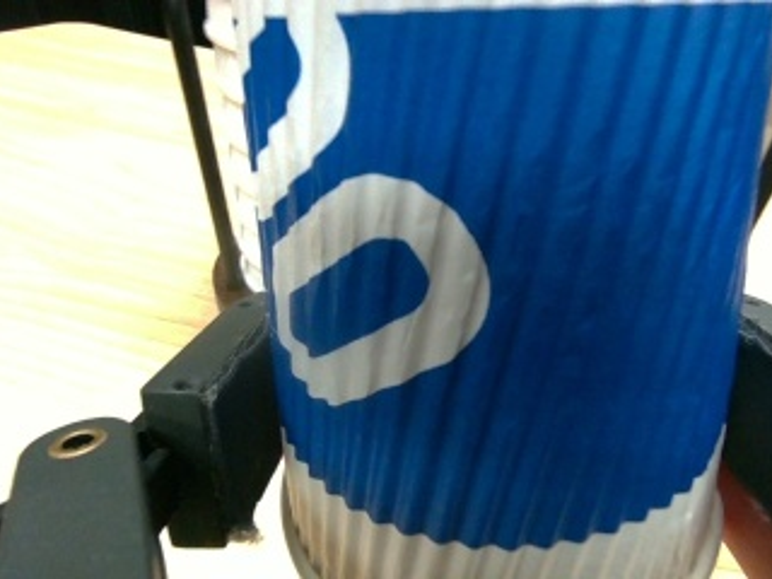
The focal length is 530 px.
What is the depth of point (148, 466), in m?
0.064
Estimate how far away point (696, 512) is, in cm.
6.8
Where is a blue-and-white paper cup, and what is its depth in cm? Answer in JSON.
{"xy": [507, 278], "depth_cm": 5.0}
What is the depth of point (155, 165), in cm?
31.4
